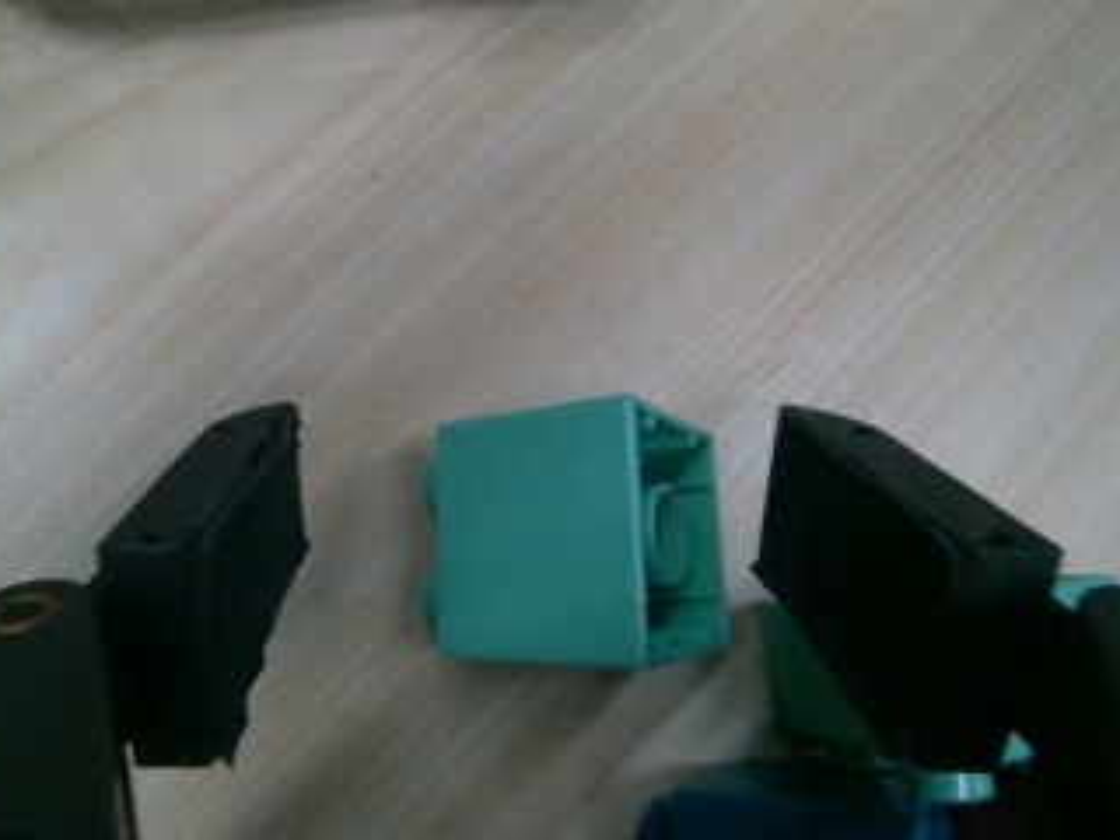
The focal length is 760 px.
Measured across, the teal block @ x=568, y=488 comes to 1.4 inches.
